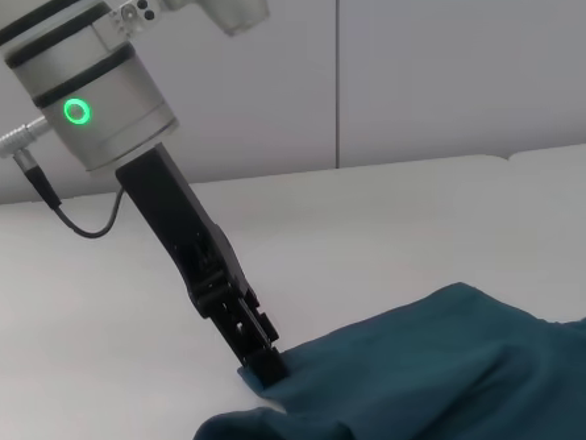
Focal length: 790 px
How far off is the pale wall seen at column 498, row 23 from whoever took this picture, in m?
0.802
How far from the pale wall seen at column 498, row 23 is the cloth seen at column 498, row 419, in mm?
480
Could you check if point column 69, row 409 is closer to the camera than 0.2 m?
no
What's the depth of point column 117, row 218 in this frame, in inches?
28.9
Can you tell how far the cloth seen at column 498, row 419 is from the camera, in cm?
45.2
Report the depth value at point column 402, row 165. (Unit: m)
0.831
